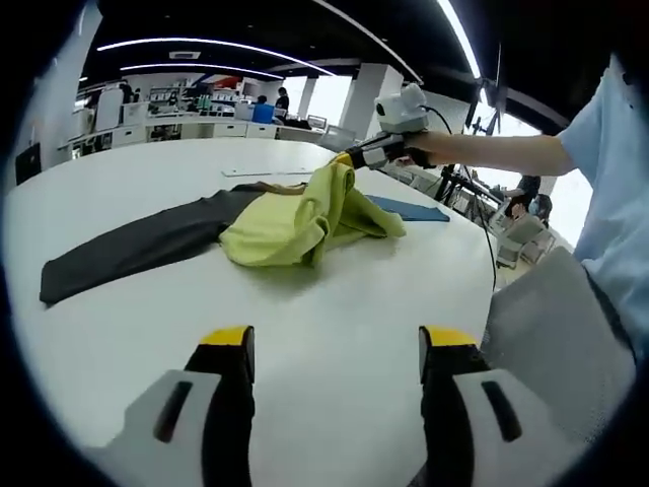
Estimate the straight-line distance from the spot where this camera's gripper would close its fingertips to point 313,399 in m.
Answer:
0.068

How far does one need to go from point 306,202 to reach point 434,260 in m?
0.260

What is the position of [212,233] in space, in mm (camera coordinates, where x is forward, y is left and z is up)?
(244, 156, 6)

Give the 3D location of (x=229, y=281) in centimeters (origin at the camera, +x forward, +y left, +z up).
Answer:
(20.0, 10.8, -4.4)

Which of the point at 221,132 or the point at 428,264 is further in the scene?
the point at 221,132

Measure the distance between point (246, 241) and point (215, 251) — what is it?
0.042 m

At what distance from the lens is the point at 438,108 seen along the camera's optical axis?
12.849 ft

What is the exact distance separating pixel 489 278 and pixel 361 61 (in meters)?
5.301

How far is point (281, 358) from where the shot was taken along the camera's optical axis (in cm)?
14.8

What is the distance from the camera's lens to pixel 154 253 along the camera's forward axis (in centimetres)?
18.2

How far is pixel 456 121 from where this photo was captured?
3.748 metres

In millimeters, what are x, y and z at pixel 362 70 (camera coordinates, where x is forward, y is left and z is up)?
(3637, -628, 3728)

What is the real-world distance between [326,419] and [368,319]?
0.116 meters

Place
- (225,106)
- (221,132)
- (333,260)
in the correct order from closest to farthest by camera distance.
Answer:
(333,260)
(221,132)
(225,106)

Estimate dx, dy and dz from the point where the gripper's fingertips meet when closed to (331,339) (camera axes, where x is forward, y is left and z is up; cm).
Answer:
(5.3, 0.0, -3.9)

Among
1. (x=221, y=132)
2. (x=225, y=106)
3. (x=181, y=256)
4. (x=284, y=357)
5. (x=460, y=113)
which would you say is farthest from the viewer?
(x=225, y=106)

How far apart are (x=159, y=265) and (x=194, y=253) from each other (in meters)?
0.048

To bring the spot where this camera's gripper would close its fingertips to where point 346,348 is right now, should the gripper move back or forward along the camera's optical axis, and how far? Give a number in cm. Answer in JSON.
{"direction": "forward", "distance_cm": 4.8}

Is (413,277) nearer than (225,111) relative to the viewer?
Yes

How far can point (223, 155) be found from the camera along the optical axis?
0.597 meters

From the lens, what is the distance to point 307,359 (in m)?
0.153

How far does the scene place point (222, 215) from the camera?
0.294 meters

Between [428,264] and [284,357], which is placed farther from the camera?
[428,264]

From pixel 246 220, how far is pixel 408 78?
5515 millimetres

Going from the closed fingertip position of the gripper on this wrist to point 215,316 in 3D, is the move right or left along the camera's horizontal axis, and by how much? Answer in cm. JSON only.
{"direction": "left", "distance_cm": 10.2}

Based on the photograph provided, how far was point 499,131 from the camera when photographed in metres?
0.877

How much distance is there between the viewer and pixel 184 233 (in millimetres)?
228
